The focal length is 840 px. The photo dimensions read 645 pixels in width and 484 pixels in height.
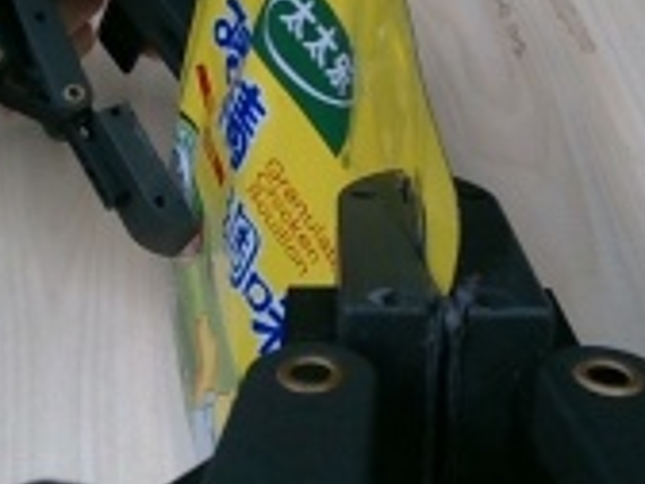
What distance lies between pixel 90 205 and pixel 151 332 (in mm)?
65

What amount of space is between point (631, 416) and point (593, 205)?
23.4 centimetres

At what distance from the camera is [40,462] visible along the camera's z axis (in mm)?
280

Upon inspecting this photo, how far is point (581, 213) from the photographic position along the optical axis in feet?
0.953

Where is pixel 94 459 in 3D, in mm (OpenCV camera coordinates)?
(-74, 70, 277)

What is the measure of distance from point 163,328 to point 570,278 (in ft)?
0.461

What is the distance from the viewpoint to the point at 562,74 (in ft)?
1.057

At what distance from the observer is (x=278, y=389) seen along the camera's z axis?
71 mm

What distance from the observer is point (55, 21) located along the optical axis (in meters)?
0.220

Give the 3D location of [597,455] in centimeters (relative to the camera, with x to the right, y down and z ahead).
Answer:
(2.1, 1.6, 6.5)

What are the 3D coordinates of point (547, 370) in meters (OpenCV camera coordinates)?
(0.020, 0.011, 0.075)

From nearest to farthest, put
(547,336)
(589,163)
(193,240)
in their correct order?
1. (547,336)
2. (193,240)
3. (589,163)

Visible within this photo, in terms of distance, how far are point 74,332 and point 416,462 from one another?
9.48 inches

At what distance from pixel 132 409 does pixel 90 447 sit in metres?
0.018

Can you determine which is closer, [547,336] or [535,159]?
[547,336]

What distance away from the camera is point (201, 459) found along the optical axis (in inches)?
10.45

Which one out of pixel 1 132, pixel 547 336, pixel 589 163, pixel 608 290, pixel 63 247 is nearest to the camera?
pixel 547 336

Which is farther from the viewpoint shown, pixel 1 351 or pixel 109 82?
pixel 109 82

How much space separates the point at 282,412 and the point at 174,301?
23.9cm

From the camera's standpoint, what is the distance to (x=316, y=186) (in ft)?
0.431

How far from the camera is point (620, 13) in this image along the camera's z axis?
33.2 centimetres

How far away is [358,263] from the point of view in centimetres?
8.8

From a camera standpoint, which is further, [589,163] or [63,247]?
[63,247]
